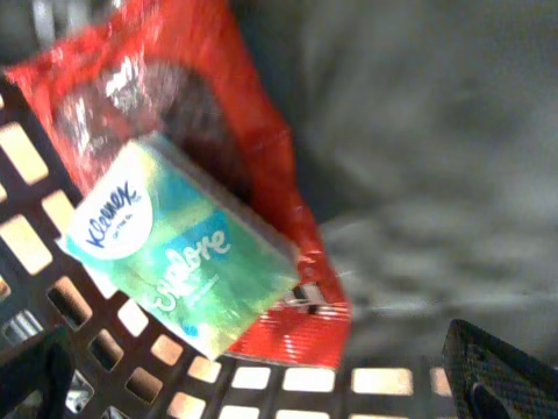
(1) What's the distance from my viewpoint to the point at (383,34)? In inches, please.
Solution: 5.4 in
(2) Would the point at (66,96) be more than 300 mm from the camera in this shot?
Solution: No
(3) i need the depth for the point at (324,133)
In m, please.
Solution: 0.160 m
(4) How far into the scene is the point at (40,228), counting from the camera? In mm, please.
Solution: 176 mm
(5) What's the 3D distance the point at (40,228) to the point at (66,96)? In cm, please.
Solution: 6.8 cm
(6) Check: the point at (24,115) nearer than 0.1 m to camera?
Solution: No
